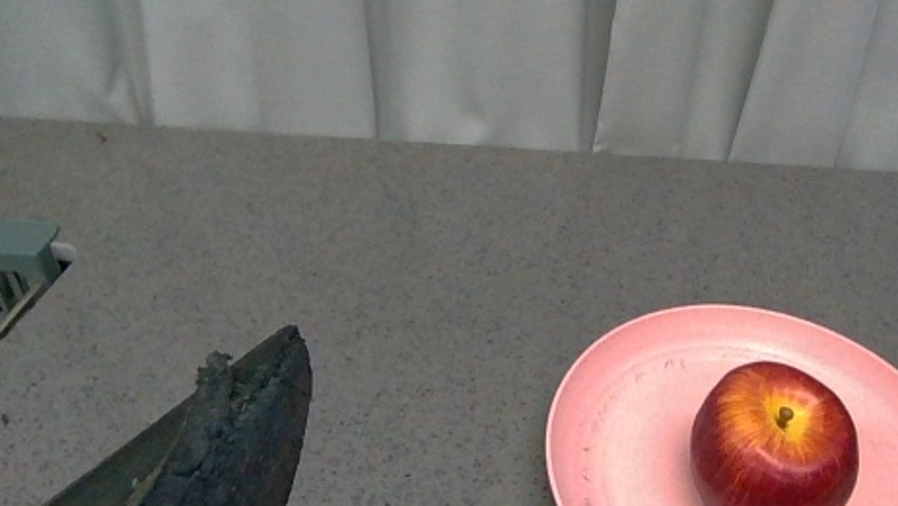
> Should the gripper move down or up in the image if it needs to back off from the apple?
up
> Say right or left: where are the gripper jaws relative to the apple in the photo?
left
